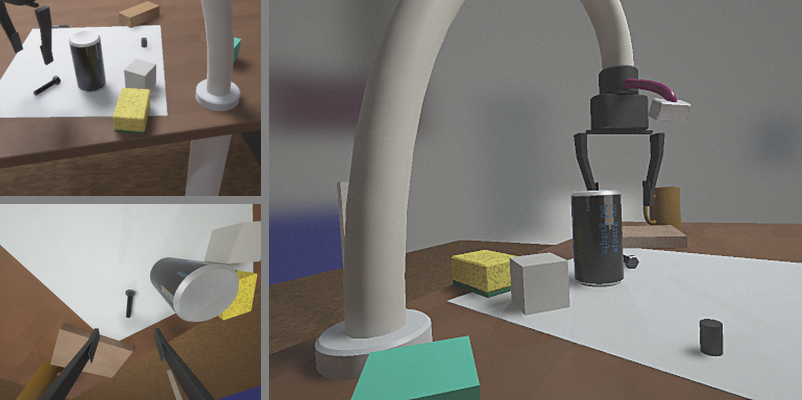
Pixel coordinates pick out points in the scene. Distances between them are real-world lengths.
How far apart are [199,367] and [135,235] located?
8.942 feet

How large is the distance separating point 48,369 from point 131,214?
1.527ft

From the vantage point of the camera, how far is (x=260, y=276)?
0.22 metres

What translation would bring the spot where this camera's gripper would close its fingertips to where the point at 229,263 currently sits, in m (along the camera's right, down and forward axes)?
(0.161, -0.111, -0.007)

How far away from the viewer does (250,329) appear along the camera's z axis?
153.1 centimetres

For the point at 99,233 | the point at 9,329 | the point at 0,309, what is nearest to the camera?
the point at 99,233

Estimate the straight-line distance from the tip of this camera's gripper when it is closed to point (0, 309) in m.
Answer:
0.31

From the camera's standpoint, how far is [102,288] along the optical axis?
21.5cm

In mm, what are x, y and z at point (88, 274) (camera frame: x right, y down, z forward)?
(-87, -56, 200)

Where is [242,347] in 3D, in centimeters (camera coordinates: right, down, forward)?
(202.3, 81.1, 173.4)

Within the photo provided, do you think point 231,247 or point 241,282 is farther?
point 241,282

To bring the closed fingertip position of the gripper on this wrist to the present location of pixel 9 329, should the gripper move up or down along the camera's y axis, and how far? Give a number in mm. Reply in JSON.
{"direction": "down", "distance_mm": 25}

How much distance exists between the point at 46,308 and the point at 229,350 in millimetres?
2679

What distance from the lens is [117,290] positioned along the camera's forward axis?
218 millimetres

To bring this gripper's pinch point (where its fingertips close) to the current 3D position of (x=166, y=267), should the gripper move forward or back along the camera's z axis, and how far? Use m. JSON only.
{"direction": "back", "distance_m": 0.018}

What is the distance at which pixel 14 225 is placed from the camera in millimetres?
159

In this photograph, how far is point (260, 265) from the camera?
20.7cm

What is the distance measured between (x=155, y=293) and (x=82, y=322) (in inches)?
8.00

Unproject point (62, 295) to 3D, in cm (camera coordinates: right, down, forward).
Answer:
(-15.3, -1.5, 21.8)

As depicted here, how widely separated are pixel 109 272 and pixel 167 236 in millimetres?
127

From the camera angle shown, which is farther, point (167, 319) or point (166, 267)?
point (167, 319)

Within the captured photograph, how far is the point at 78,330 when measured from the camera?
0.26 metres

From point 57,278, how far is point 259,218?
15.49 inches

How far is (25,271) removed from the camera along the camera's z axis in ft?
0.63

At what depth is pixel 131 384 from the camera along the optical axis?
219.9 centimetres

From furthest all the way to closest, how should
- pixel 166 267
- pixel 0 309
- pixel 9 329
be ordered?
pixel 9 329, pixel 0 309, pixel 166 267

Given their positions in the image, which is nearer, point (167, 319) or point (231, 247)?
point (231, 247)
